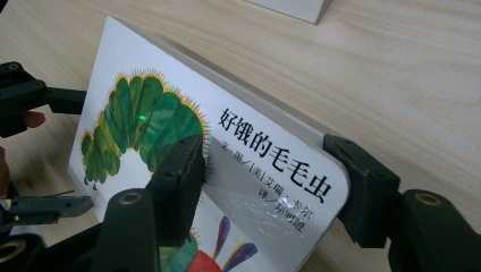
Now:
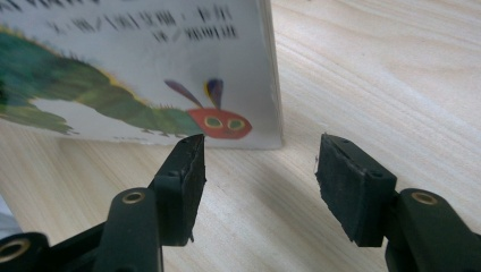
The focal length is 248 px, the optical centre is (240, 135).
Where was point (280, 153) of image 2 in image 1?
hidden
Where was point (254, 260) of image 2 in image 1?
out of view
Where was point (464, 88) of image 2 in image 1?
out of view
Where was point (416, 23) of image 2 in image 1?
[445, 45]
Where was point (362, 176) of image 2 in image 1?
on the gripper
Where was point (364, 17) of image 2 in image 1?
[380, 41]
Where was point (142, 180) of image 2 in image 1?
hidden
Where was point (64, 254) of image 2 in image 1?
on the gripper
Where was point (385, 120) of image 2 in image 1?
[409, 165]
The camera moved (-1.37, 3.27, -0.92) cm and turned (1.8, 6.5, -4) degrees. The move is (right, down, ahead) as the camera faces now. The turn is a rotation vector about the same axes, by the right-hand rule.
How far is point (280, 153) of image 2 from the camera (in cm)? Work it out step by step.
Match in image 1: hidden, so can't triangulate
Depth by eye ≈ 14.9 cm
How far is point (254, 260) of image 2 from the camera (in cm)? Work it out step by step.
Match in image 1: out of view, so can't triangulate
Depth by eye ≈ 13.7 cm
